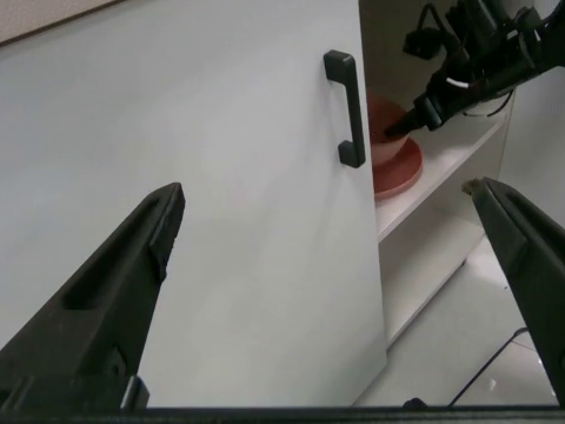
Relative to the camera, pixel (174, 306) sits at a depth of 11.1 inches.
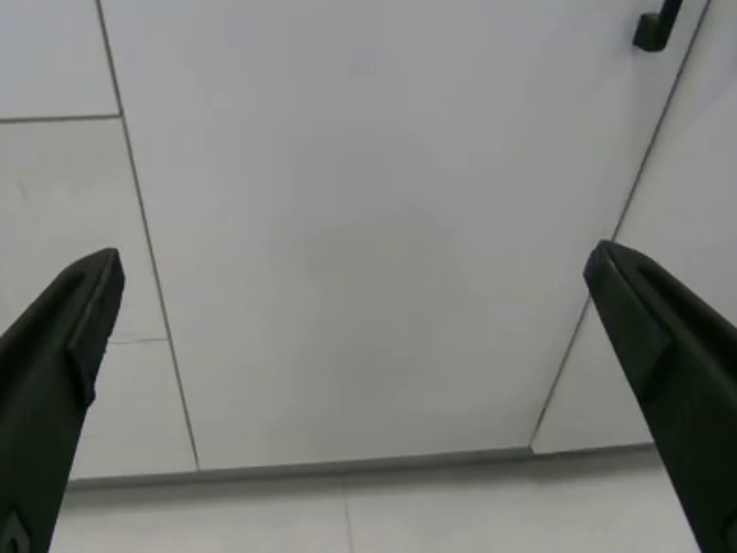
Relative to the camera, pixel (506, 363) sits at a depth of 24.4 inches.
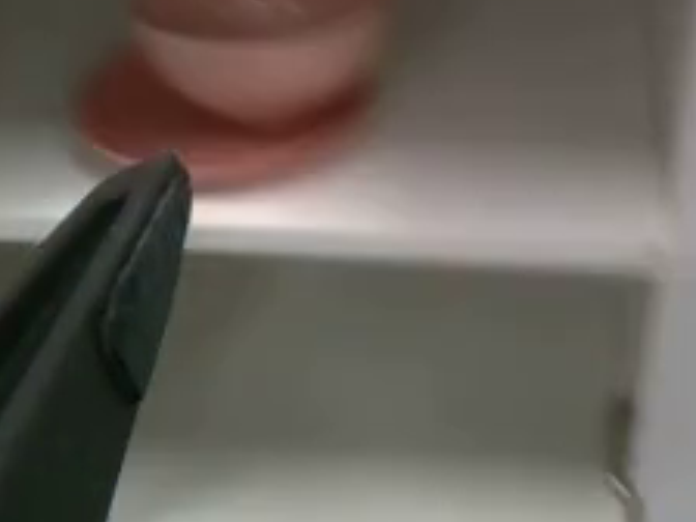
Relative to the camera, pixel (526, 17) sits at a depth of 24.3 inches.
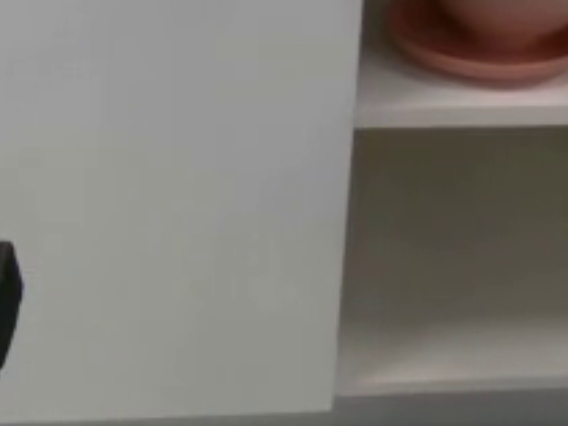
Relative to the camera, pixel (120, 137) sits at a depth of 24.6 inches.
